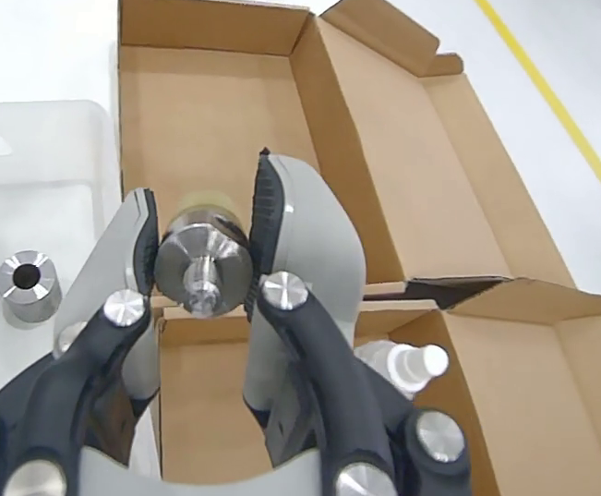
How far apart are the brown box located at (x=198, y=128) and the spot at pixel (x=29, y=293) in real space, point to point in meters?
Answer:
0.232 m
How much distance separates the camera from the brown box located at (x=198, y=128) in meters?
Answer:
0.432 m
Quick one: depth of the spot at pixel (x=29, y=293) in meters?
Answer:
0.274 m
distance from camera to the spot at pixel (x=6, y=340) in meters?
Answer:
0.302 m
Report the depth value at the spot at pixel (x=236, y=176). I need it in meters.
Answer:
0.426 m
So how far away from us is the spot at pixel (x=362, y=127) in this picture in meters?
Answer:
0.423 m
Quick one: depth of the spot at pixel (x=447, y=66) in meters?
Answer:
0.606 m
